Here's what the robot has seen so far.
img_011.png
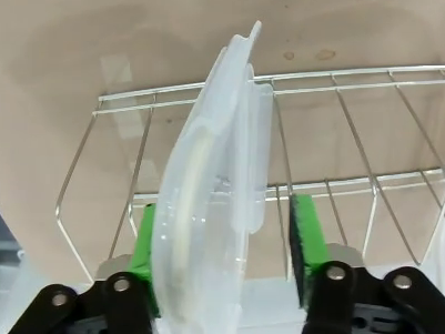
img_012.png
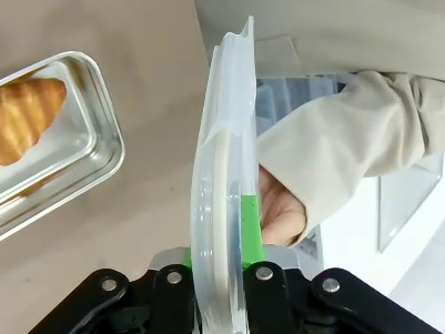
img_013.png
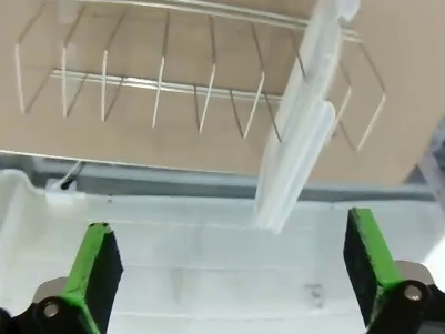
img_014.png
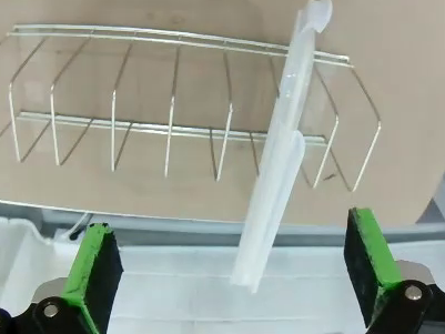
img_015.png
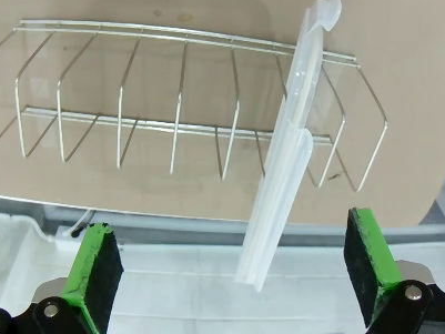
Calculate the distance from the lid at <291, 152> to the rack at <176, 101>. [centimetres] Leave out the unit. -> 18.0
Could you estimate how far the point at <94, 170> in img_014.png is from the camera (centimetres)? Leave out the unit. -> 40.1
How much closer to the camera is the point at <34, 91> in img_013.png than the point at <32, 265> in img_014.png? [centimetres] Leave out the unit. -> 106.5
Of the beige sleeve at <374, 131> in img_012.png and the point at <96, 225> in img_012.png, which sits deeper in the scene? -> point at <96, 225> in img_012.png
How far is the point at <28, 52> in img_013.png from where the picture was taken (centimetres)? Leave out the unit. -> 36.6
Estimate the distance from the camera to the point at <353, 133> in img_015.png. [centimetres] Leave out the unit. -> 38.7
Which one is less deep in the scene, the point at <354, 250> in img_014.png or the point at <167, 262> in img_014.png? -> point at <354, 250> in img_014.png
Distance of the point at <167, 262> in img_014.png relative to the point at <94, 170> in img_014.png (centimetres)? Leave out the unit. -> 129.3
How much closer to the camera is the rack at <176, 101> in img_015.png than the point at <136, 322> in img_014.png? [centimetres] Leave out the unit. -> 101.4
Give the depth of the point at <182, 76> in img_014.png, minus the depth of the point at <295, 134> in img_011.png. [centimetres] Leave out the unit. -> 7.7
